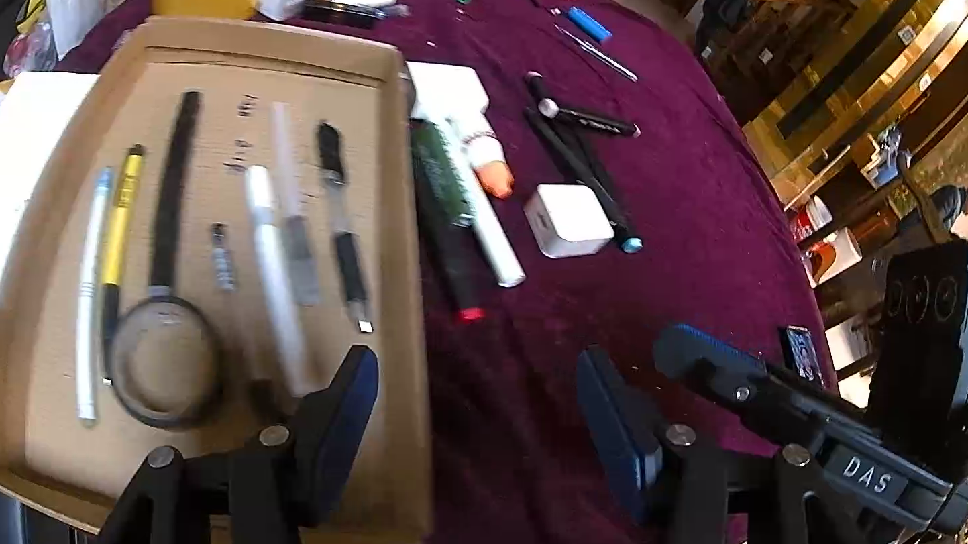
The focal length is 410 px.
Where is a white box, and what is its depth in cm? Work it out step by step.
Pixel: (567, 221)
Edge pixels: (551, 185), (583, 254)
Apparent size = √((583 - 551)² + (254 - 185)²) = 76 px
Actual size ≈ 5.4 cm
Depth = focal length · actual size / apparent size = 410 · 5.4 / 76 = 29.1 cm
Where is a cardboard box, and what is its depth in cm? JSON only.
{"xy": [333, 90], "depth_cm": 27.7}
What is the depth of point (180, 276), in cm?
16.7
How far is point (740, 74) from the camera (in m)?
2.80
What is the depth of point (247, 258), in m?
0.19
